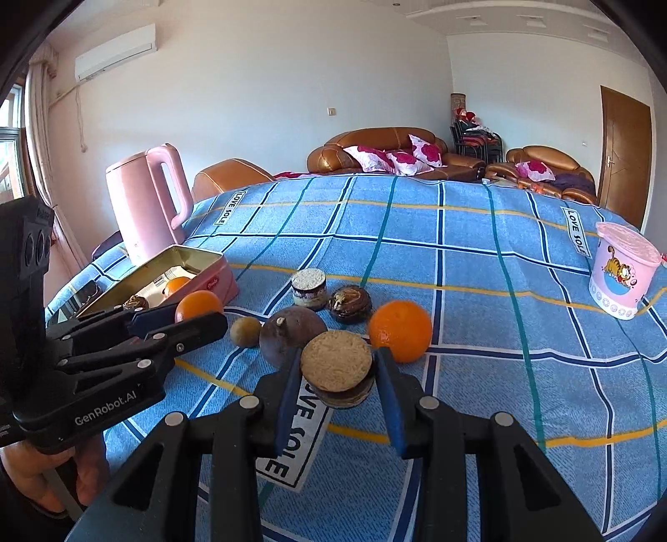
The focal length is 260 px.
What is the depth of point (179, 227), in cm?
44.6
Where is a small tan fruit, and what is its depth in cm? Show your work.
Pixel: (246, 332)
Edges: (242, 347), (247, 316)
Size in the image = √((247 - 242)² + (347 - 316)²) = 31 px
Actual size ≈ 2.6 cm
Depth = focal length × actual size / size in the image = 260 × 2.6 / 31 = 21.8 cm
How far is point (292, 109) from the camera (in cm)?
208.9
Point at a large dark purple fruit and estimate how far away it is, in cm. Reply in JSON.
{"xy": [292, 336], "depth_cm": 16.0}
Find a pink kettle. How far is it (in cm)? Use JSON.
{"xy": [146, 204], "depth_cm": 36.4}
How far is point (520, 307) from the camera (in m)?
0.197
